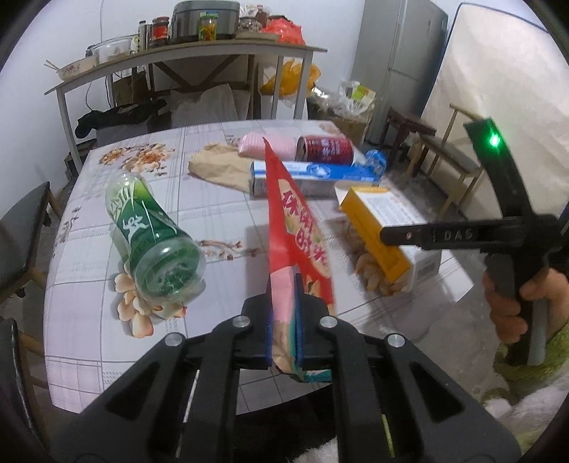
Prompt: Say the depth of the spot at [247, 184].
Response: 12.7 in.

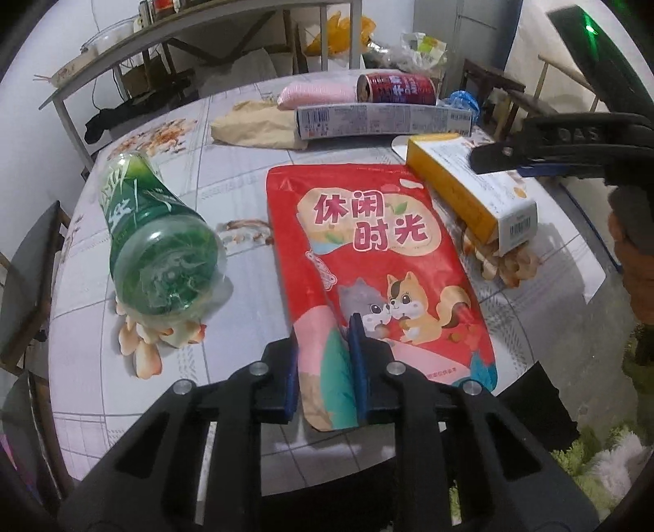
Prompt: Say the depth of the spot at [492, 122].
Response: 52.2 in.

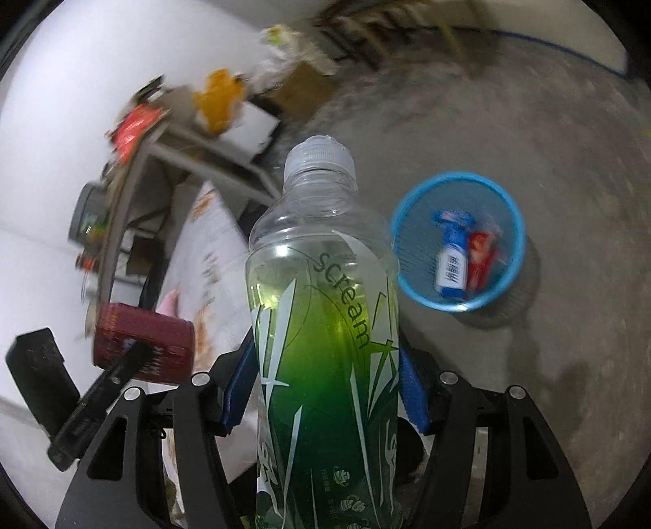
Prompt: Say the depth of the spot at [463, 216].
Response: 17.3 in.

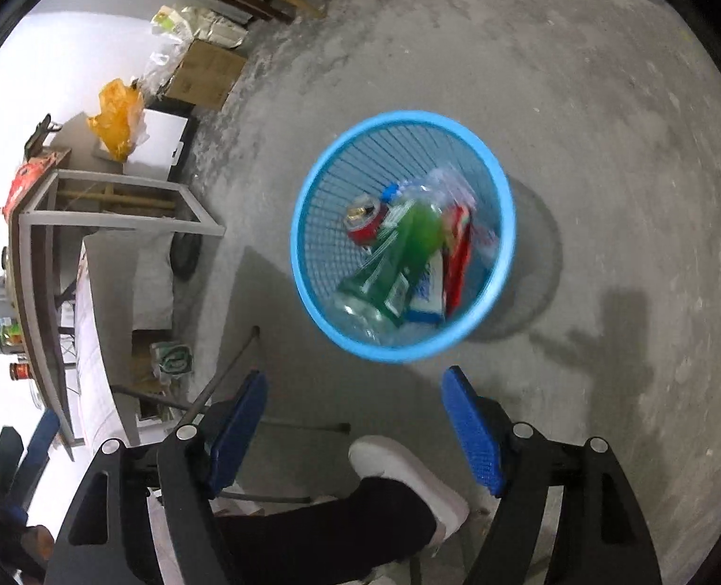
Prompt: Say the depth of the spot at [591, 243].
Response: 12.2 in.

